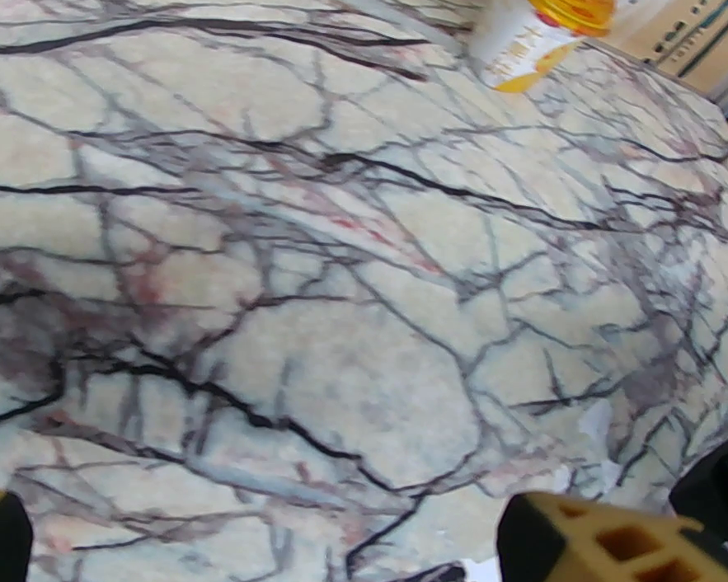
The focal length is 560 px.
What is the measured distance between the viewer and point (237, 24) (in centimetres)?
31.7

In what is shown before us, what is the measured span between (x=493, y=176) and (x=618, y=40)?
39.3cm

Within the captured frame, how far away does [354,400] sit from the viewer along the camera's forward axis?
25.5 cm

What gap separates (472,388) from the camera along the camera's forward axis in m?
0.28

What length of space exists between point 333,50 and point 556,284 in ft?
0.69

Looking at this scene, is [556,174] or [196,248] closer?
[196,248]

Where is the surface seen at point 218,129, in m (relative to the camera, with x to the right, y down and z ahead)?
(-0.077, -0.087, 0.280)

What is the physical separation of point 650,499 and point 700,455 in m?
0.08

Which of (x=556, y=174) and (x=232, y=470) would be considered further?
(x=556, y=174)

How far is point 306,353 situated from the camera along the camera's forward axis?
253 millimetres

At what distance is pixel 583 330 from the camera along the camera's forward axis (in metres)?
0.33

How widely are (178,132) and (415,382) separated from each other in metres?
0.18

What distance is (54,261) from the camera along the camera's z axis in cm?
21.8

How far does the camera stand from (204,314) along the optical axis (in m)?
0.24

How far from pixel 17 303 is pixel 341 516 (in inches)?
6.76

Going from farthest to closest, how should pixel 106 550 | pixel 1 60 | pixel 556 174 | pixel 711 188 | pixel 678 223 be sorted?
1. pixel 711 188
2. pixel 678 223
3. pixel 556 174
4. pixel 1 60
5. pixel 106 550

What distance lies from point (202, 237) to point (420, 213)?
12.6 cm

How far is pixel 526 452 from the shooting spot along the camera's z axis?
0.929ft

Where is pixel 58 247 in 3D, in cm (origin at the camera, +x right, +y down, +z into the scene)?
(-13.7, -1.9, 22.2)

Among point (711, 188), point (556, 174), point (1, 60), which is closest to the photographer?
point (1, 60)

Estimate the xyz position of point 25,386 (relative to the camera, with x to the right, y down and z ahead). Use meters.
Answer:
(-0.138, 0.042, 0.195)

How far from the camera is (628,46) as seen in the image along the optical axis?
1.896ft

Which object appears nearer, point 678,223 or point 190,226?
point 190,226
